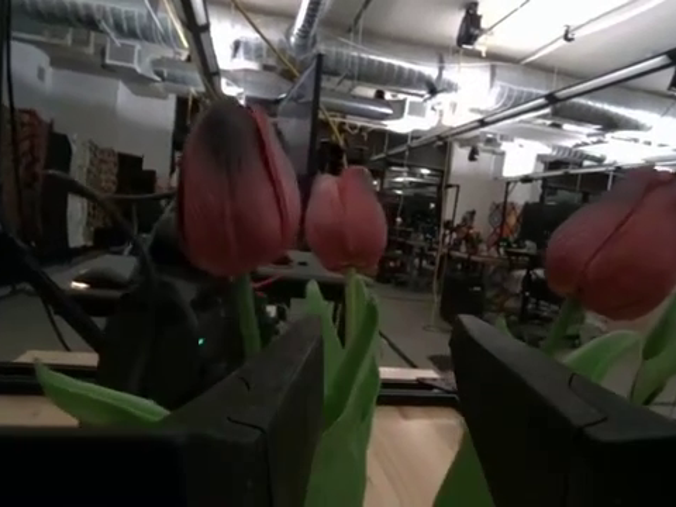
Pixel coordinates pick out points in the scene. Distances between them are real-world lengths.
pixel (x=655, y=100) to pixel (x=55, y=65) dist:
626.3 centimeters
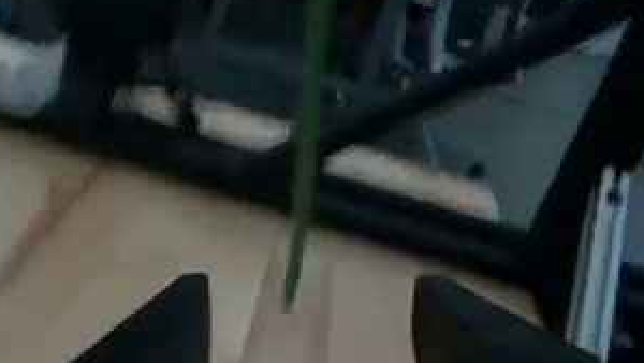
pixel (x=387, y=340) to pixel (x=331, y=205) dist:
13.6 centimeters
